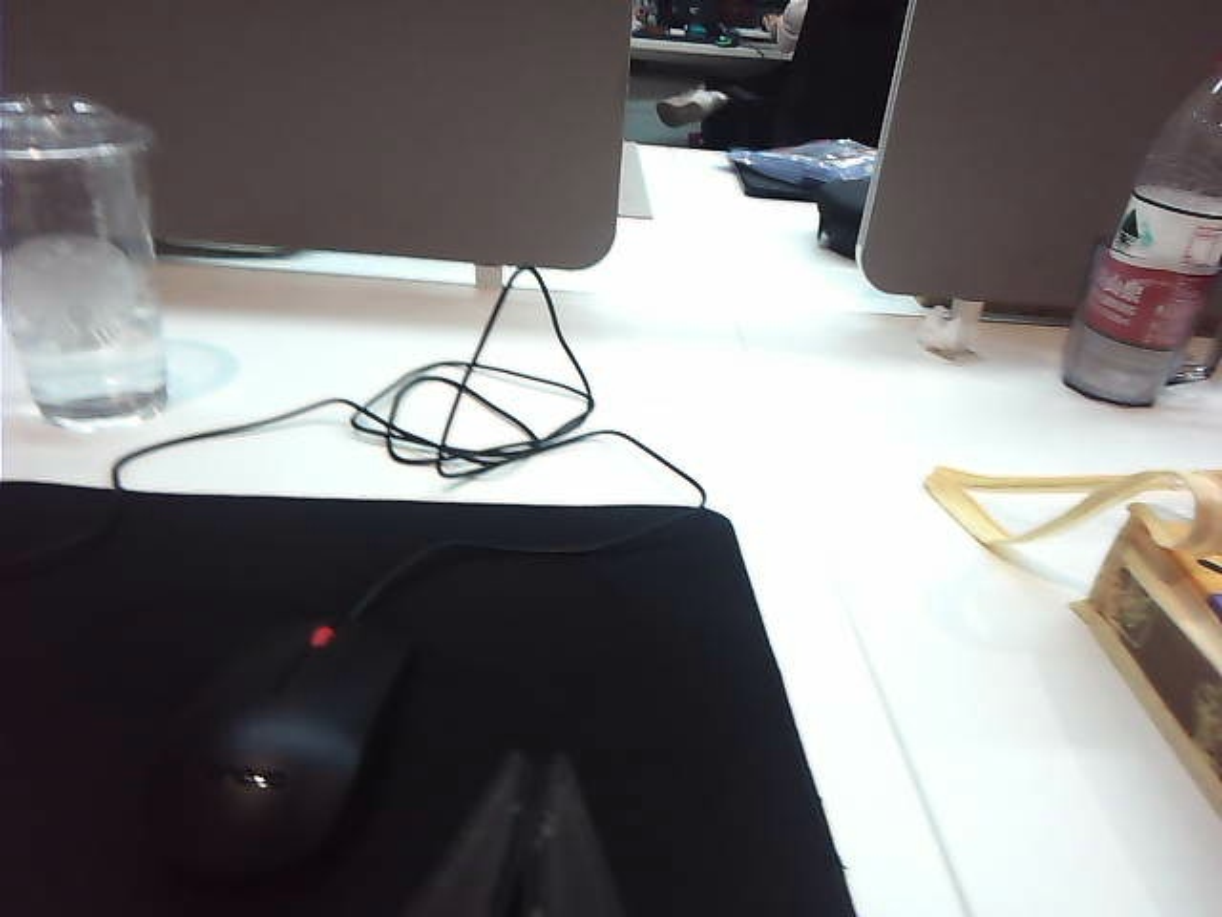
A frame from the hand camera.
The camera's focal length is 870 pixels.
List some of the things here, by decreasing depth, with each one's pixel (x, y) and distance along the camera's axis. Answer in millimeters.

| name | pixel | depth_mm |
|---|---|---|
| black mouse pad | [753, 182] | 1125 |
| clear plastic bag | [812, 163] | 1081 |
| plastic bottle | [1146, 295] | 559 |
| clear plastic cup | [81, 312] | 432 |
| brown box | [1148, 604] | 343 |
| black mouse pad | [650, 663] | 333 |
| black computer mouse | [260, 768] | 247 |

